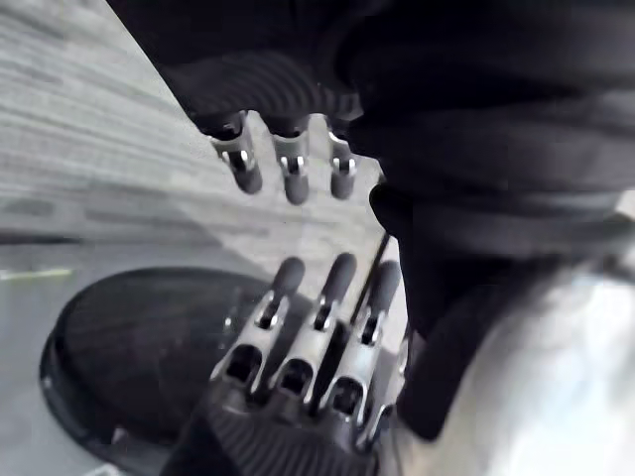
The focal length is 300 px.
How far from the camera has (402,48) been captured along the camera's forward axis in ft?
0.15

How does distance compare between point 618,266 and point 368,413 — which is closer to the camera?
point 618,266

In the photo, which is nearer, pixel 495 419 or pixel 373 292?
pixel 495 419

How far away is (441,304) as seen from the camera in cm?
7.1

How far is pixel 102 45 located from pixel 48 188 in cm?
27.8

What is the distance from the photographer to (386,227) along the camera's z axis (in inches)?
2.87

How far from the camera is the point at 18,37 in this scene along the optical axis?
456 millimetres

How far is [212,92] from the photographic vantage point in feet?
0.32

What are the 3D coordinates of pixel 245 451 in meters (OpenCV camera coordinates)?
(-0.023, 0.056, 0.084)

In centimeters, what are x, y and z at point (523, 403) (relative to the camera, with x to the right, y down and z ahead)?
(4.4, 3.5, 6.9)

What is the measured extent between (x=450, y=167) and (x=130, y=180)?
0.74 metres

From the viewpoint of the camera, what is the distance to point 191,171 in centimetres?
71.8

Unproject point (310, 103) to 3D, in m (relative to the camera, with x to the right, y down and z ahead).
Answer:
(-0.006, -0.048, 0.099)

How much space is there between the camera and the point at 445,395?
7.9 centimetres

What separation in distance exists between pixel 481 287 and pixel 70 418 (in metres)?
0.30

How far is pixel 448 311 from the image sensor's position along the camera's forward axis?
65 millimetres

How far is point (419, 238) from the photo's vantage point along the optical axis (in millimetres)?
66

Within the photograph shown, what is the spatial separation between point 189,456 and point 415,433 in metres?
0.06

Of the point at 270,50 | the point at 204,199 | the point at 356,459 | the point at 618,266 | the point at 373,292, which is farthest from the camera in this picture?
the point at 204,199

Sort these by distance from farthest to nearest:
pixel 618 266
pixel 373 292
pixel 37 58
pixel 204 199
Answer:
1. pixel 204 199
2. pixel 37 58
3. pixel 373 292
4. pixel 618 266

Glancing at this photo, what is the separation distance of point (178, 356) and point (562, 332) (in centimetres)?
27.4

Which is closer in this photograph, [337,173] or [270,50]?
[270,50]

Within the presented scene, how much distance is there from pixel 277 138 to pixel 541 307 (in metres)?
0.14
